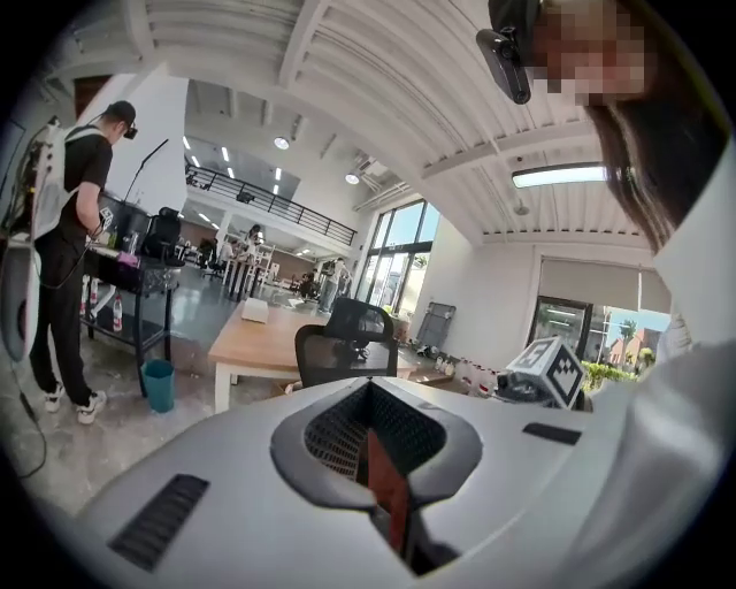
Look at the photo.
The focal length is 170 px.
Operator: How far away does the spot at pixel (397,258) sit from the point where this was shot, in feet? No need to be exact. Don't use digits.
Robot: seventeen feet
Operator: Which sits in front relative to the camera, the spot at pixel (273,372) or the spot at pixel (450,185)?
Robot: the spot at pixel (273,372)
Operator: Tell me whether the spot at pixel (462,262) is closer to the camera than the spot at pixel (284,228). Answer yes or no.
Robot: yes
Operator: Please report the distance between the lens and the spot at pixel (449,241). Answer in feet. No need to be exact. Don't use digits.
Robot: twelve feet
Operator: How far away does the spot at pixel (222,261) sit from the point where this was shot, in feet? No need to be exact. Don't use digits.
Robot: thirteen feet
Operator: How far does the spot at pixel (397,258) sit from the spot at pixel (449,241), in feet? No need to be exact. Don't use digits.
Robot: six feet
